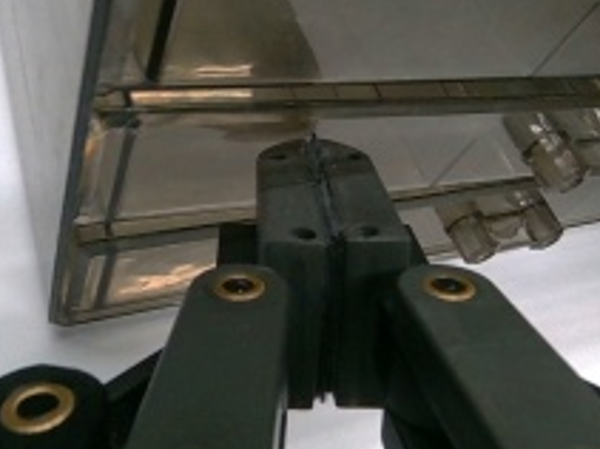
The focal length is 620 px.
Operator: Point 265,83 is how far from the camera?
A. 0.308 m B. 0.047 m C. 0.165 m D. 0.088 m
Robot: D.
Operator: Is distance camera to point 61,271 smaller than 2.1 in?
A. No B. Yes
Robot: A.
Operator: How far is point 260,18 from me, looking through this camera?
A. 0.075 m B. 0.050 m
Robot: A.
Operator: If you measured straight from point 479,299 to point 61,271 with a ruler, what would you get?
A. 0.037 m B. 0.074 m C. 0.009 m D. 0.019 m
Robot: B.
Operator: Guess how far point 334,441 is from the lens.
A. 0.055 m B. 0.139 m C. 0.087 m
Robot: B.
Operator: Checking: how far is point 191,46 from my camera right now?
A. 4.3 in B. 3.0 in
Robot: B.
